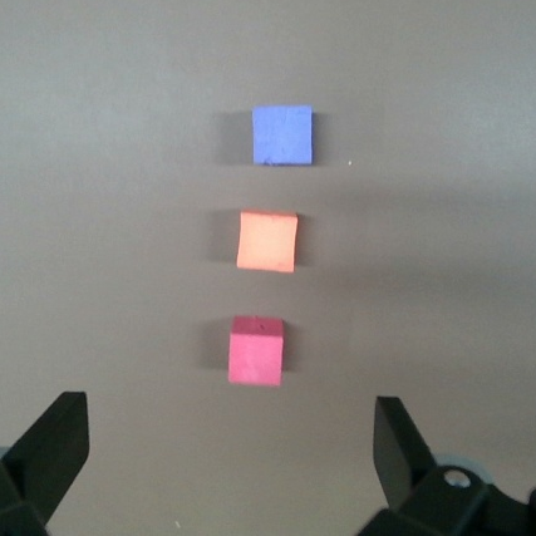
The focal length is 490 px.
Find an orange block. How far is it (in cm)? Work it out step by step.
Position in the image: (268, 234)
Opposite edges: (265, 269), (269, 213)
Size in the image = sqrt((269 - 265)^2 + (269 - 213)^2) = 56 px
True size: about 6.2 cm
Distance from the camera = focal length * true size / size in the image = 490 * 6.2 / 56 = 54.2 cm
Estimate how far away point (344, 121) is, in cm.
56.3
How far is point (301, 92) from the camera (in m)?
0.557
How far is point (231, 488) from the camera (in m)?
0.648
